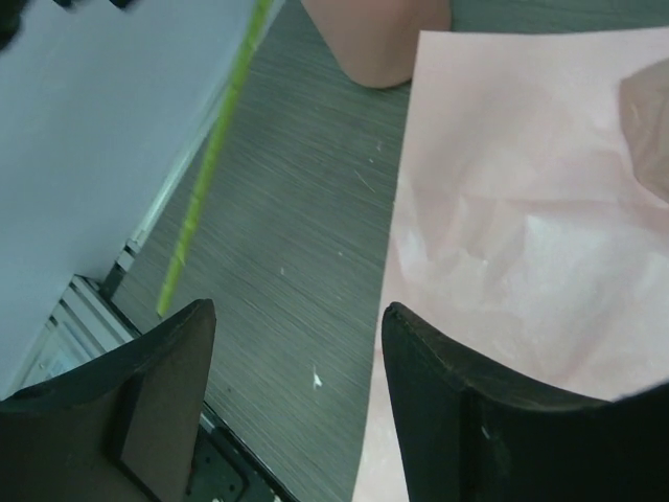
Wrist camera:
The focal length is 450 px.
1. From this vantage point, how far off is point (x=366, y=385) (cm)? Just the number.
41
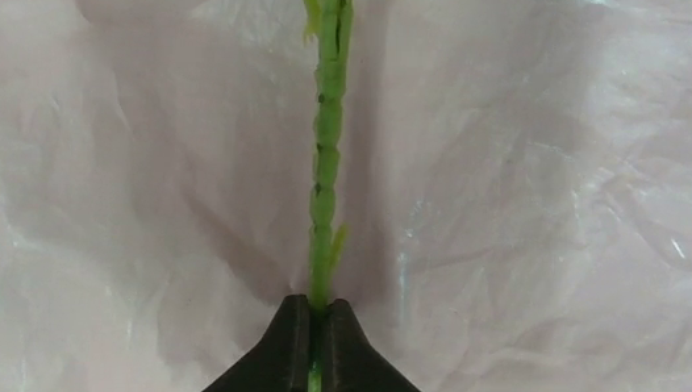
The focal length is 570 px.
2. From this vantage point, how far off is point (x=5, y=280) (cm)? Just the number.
13
